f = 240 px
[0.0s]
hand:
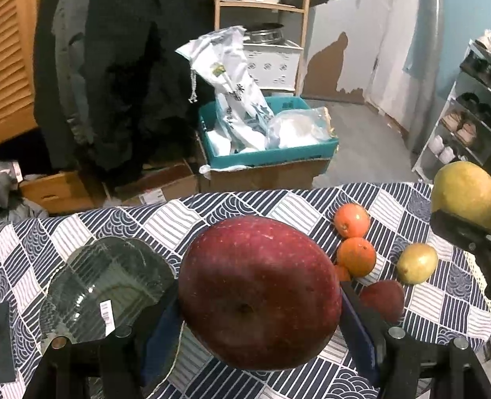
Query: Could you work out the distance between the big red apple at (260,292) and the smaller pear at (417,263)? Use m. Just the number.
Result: 0.37
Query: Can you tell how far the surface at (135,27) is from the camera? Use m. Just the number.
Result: 0.40
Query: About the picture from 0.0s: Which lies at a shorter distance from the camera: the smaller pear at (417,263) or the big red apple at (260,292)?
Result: big red apple
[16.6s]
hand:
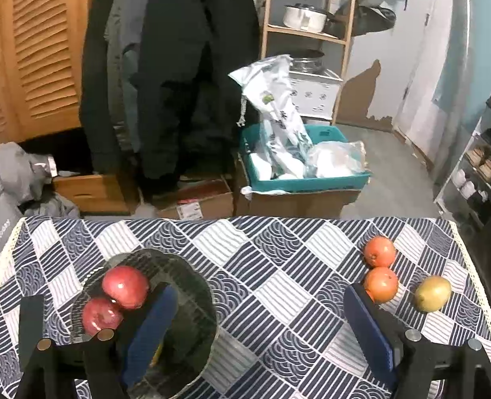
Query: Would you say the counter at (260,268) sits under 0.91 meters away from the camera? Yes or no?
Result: yes
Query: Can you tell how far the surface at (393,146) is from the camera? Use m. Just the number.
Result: 1.58
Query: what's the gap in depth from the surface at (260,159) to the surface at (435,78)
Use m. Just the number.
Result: 0.51
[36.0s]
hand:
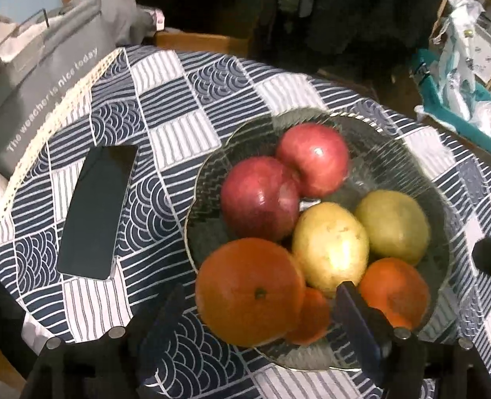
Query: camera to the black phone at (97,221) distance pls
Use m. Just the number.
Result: 0.22
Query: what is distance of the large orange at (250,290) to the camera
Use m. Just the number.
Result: 0.12
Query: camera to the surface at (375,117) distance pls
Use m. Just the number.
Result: 0.27
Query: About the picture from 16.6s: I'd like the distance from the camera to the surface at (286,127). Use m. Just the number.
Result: 0.60
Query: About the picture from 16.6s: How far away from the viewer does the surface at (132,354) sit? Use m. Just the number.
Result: 0.06
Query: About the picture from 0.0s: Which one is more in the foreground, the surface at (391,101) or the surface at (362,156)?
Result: surface at (362,156)
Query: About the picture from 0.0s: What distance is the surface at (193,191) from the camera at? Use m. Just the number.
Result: 0.79
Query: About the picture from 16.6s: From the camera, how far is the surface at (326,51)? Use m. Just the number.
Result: 0.90
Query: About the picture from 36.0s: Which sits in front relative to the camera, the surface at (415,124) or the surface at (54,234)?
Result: surface at (54,234)
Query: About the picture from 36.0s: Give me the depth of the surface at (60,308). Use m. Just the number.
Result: 0.17
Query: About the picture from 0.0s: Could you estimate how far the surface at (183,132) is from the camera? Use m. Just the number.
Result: 0.68
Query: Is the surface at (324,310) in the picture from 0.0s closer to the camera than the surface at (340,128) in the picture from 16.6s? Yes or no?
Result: yes
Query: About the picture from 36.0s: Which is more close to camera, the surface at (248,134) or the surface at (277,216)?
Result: surface at (277,216)
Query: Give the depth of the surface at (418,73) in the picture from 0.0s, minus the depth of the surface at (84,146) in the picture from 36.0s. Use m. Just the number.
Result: 0.95
